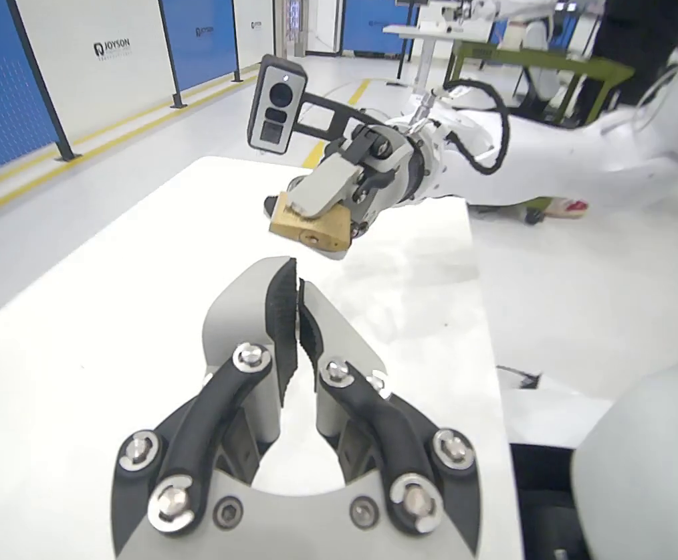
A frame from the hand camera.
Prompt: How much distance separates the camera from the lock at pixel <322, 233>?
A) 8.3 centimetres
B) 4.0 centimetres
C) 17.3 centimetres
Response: C

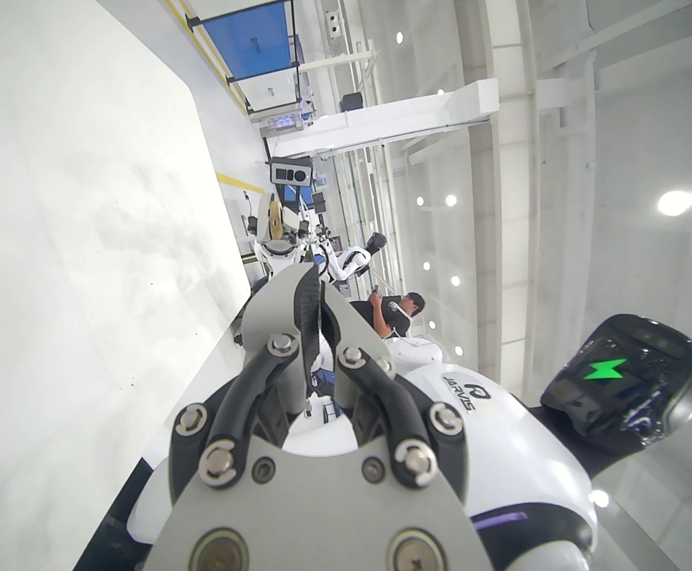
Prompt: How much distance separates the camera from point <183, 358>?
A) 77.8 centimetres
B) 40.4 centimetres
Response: B

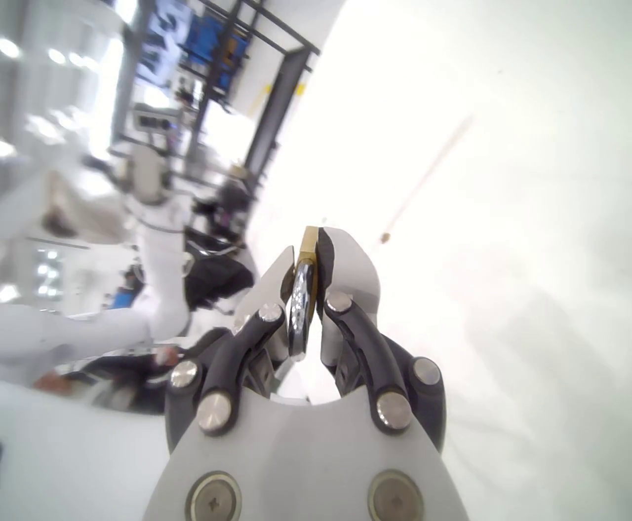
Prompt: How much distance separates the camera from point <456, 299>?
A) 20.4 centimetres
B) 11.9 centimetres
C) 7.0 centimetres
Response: A

